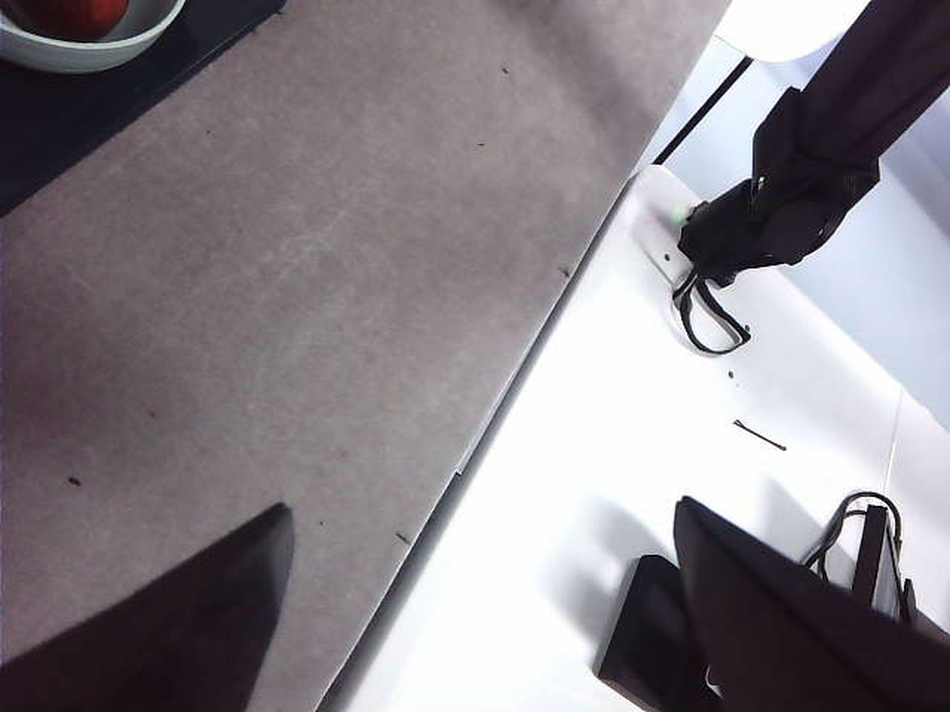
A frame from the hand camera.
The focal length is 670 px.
A crop window starts centred on the image; to move it farther from the bowl at column 31, row 51, should it slide right or left?
(a) right (b) left
Answer:
(a)
Which side edge of the image, right or left, would the bowl at column 31, row 51 reach if pushed sideways along the longest route out?
(a) left (b) right
Answer:
(b)
